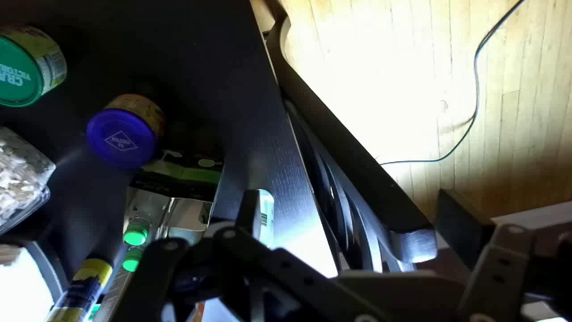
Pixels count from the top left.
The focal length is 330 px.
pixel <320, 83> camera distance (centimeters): 134
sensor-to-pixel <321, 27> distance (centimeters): 122
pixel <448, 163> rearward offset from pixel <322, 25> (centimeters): 38
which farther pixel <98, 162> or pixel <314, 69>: pixel <314, 69>
